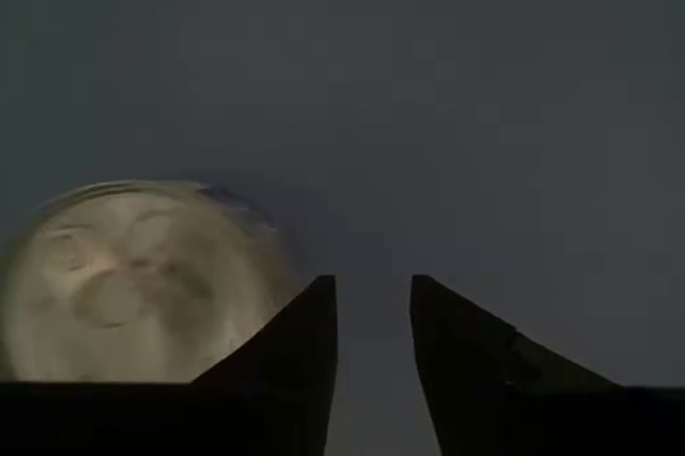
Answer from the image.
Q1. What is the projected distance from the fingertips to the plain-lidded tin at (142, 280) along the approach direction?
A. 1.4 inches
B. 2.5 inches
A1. A

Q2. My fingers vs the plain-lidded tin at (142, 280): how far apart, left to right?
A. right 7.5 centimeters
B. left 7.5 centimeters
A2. B

